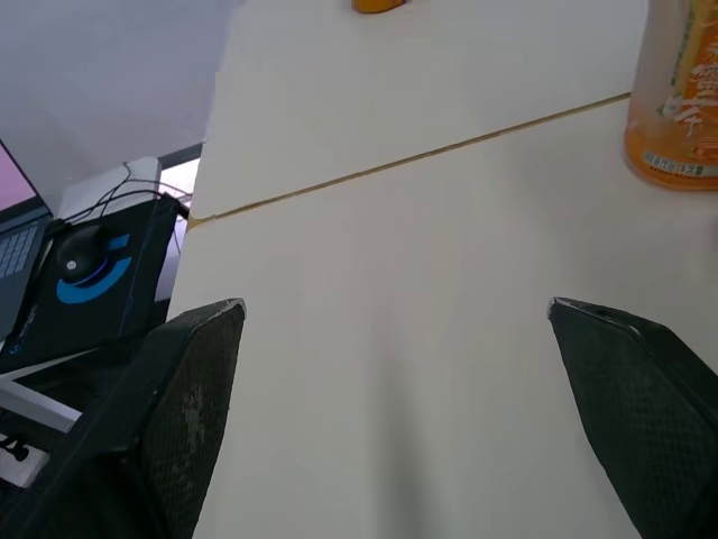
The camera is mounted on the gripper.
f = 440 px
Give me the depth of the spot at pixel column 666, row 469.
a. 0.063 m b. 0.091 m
a
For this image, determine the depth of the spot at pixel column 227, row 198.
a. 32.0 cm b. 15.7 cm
a
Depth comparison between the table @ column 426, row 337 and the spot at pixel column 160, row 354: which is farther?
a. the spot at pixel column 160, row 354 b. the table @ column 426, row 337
b
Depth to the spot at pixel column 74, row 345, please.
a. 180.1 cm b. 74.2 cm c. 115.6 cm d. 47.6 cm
d
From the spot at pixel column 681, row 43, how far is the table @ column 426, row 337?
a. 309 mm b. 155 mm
b
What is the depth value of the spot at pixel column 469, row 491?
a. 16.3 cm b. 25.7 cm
a
